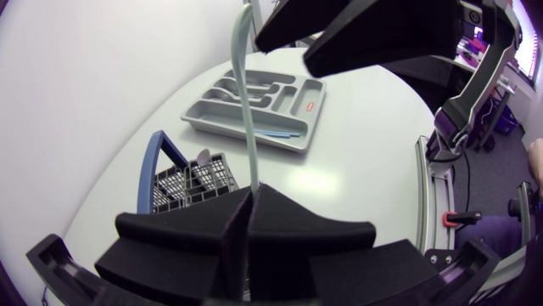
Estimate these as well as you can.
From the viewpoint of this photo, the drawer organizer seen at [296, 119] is 456 mm away.
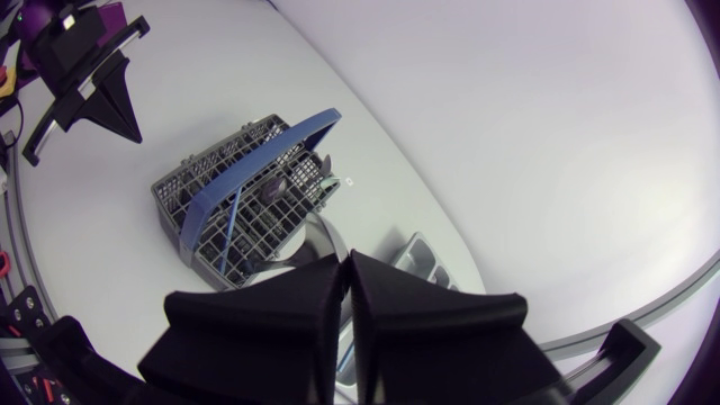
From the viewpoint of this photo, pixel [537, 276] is 664 mm away.
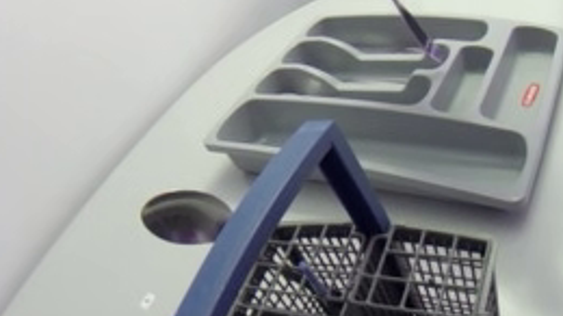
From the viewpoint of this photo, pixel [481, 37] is 567 mm away.
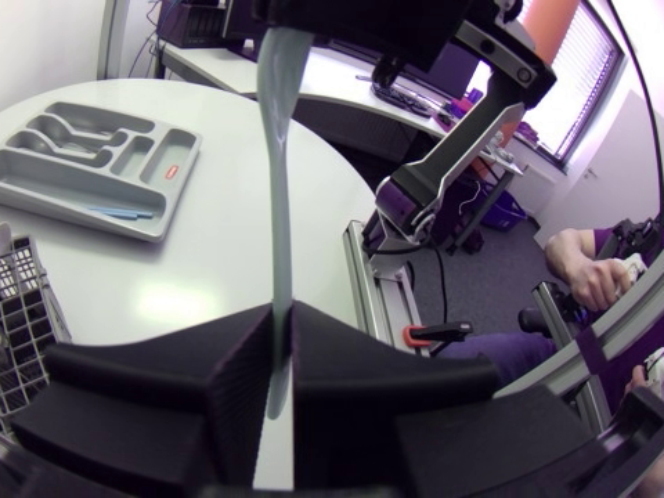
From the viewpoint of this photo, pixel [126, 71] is 993 mm away.
